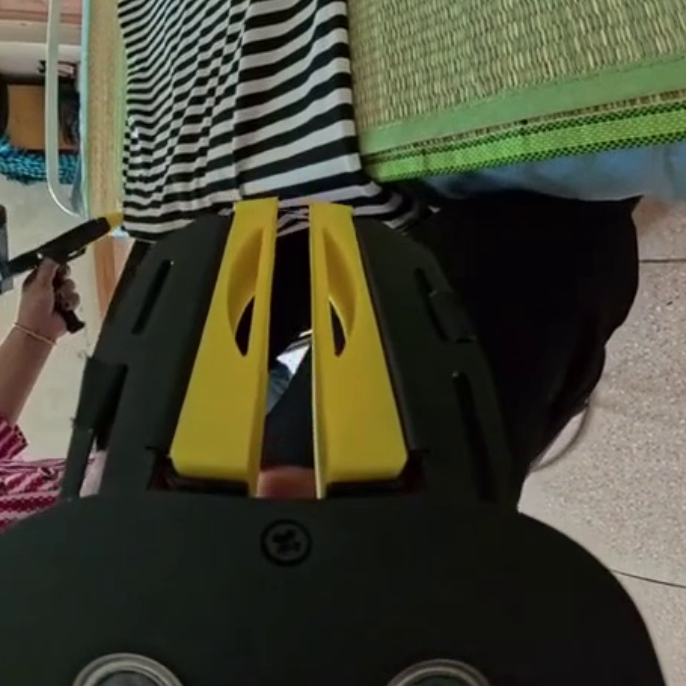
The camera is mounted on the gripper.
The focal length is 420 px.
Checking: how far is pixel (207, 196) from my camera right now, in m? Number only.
0.395
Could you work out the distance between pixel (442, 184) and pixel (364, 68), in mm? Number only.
93
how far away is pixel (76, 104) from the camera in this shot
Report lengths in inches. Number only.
76.0
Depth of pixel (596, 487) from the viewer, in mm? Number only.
842
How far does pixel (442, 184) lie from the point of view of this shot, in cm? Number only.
26.3
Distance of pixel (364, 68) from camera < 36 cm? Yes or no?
yes
